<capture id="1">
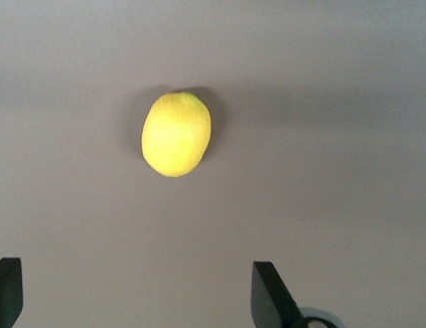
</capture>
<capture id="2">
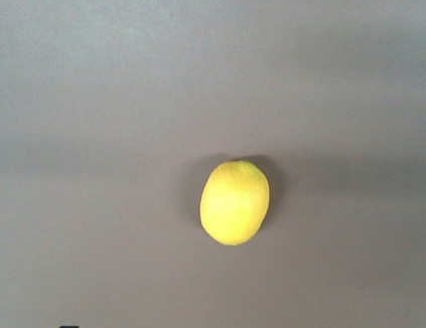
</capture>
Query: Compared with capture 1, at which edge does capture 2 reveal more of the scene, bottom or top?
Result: Top.
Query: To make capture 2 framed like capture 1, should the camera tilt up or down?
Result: Down.
